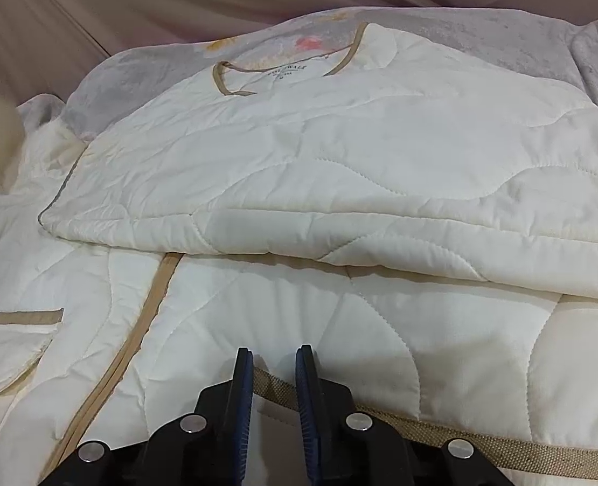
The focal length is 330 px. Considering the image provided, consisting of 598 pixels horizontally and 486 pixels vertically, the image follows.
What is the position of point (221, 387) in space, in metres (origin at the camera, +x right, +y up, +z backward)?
(-0.022, -0.042, -0.089)

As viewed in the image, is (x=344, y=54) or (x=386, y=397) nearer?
(x=386, y=397)

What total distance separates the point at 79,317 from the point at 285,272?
11.7cm

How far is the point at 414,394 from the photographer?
0.091 meters

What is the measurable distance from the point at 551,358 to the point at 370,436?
0.065 meters

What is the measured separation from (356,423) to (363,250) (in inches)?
2.43

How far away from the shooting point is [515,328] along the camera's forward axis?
8.7 centimetres

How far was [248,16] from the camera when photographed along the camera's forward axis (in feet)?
1.549

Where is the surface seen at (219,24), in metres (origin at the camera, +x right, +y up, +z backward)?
(-0.130, 0.394, -0.490)

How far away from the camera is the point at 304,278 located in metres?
0.128

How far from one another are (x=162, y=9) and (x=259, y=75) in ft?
1.139

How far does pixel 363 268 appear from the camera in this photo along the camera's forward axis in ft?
0.401

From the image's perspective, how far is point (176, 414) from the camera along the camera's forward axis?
0.100 metres

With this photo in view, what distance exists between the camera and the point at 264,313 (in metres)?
0.125

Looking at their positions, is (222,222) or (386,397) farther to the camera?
(222,222)

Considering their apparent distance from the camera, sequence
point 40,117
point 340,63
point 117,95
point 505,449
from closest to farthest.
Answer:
1. point 505,449
2. point 340,63
3. point 117,95
4. point 40,117

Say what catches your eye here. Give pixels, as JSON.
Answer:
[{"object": "cream quilted jacket", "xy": [326, 216]}]

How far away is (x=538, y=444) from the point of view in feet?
0.215
